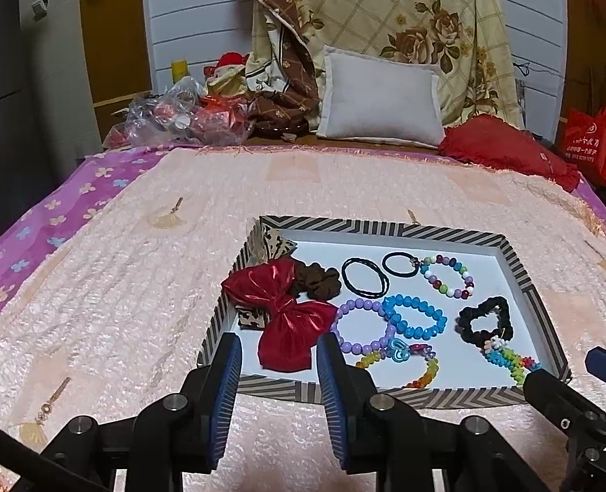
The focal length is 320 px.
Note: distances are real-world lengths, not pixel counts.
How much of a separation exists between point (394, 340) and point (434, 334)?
0.044 m

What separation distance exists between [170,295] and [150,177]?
38.1 cm

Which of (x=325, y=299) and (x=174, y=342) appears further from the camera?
(x=325, y=299)

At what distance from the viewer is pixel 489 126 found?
77.7cm

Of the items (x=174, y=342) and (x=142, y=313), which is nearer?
(x=174, y=342)

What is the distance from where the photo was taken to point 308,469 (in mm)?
187

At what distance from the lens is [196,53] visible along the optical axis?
40.85 inches

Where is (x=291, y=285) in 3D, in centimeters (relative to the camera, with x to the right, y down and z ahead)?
(-1.1, 4.0, 32.3)

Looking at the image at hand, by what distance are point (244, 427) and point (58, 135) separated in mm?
1750

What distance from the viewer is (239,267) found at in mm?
331

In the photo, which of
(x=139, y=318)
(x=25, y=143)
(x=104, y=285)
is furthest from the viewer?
(x=25, y=143)

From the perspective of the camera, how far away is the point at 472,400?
20.9cm

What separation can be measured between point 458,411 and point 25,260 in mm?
645

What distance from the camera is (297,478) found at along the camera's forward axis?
0.181 m

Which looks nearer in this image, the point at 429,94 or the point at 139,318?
the point at 139,318

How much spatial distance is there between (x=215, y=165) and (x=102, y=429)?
0.648 metres

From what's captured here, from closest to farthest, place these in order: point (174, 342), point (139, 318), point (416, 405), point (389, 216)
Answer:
point (416, 405)
point (174, 342)
point (139, 318)
point (389, 216)

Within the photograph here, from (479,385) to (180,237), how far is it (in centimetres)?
41.3

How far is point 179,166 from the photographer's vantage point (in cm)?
65.0

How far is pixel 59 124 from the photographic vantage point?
1.200 m

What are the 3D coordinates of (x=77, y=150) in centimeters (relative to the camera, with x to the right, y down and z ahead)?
(-114.7, -51.0, 129.1)

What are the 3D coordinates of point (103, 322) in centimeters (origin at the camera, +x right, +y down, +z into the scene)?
(-22.1, 8.4, 29.6)

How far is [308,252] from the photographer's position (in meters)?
0.395
